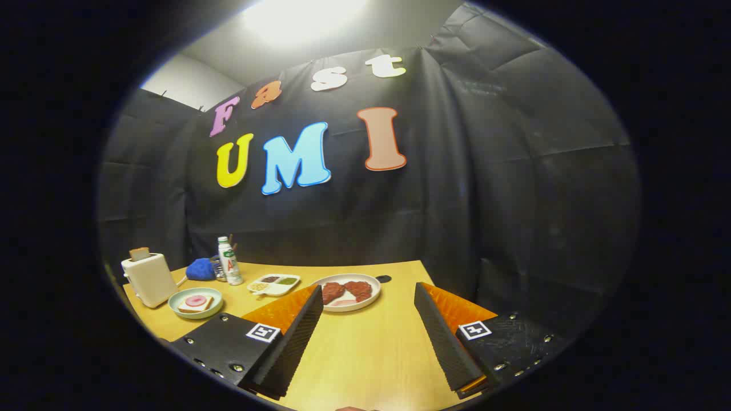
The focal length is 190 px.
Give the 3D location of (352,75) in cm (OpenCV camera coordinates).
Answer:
(-8.2, -69.3, 59.7)

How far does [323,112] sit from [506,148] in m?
0.698

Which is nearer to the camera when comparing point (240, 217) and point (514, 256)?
point (514, 256)

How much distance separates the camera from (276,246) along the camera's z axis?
66.3cm

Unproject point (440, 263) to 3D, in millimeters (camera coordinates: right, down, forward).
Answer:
(231, 195, 579)

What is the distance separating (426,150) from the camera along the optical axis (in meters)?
0.583

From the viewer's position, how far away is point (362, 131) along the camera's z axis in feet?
1.988

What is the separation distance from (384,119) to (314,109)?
0.993ft

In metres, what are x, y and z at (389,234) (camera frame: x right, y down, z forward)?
(0.060, 0.079, 0.598)

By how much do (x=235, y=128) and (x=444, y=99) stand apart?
102.2 centimetres

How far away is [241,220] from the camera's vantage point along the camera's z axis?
2.278ft

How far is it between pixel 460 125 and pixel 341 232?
57.9cm

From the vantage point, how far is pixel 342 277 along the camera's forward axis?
0.455 metres

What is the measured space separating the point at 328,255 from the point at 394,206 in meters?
0.299

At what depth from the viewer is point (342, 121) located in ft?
2.025

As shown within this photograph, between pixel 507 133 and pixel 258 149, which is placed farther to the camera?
pixel 258 149

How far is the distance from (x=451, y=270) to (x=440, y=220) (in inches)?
8.03

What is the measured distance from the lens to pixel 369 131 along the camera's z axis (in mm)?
605

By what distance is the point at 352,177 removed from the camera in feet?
2.020

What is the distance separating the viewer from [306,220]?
63.9cm
